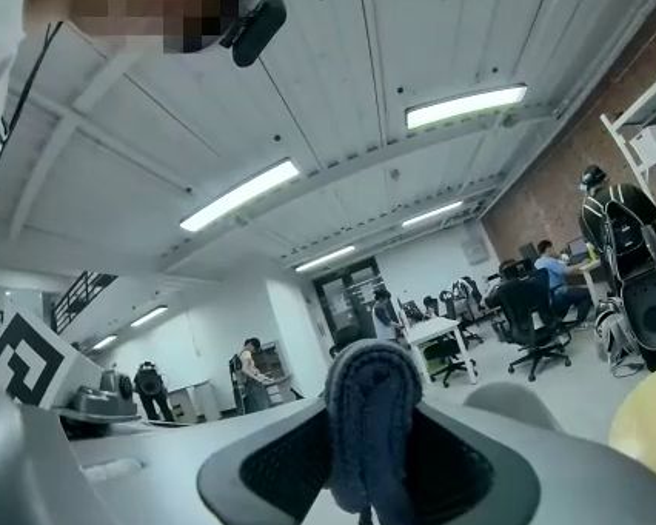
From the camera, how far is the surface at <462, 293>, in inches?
138.4 in.

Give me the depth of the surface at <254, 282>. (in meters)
3.973 m.

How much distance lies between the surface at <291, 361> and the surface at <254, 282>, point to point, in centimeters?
144.3 cm.

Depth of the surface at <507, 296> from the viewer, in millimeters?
1650 mm.

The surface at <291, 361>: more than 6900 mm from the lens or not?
No.

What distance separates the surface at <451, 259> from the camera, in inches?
167.5 in.

